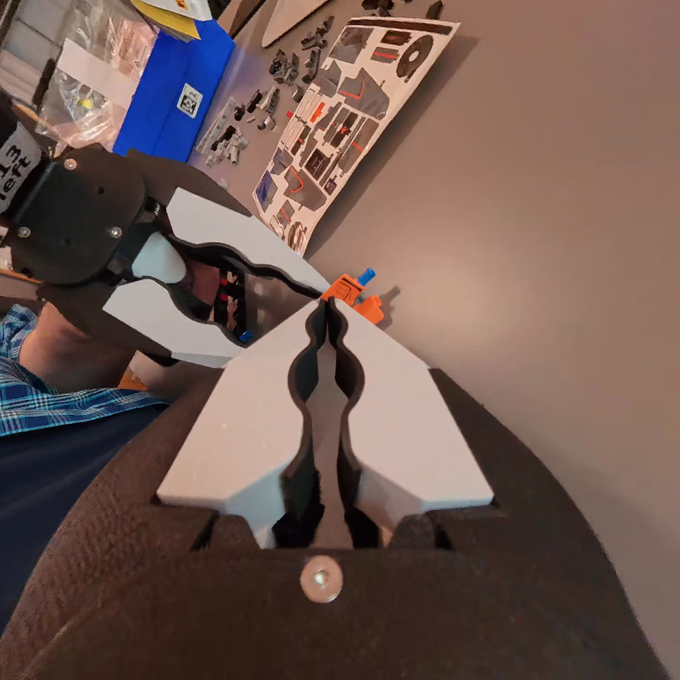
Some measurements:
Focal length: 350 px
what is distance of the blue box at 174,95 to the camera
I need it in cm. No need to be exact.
The distance between the lens and the blue box at 174,95 is 55 centimetres.

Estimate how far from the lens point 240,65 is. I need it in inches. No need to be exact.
In this image, the depth of point 240,65 is roughly 21 inches.

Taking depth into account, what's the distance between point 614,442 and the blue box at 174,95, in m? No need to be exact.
Taking depth into account, point 614,442 and the blue box at 174,95 are 0.71 metres apart.

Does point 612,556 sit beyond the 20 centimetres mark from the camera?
no

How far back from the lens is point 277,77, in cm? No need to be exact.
The camera is separated from point 277,77 by 36 centimetres.

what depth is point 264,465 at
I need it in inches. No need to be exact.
Point 264,465 is at a depth of 3 inches.

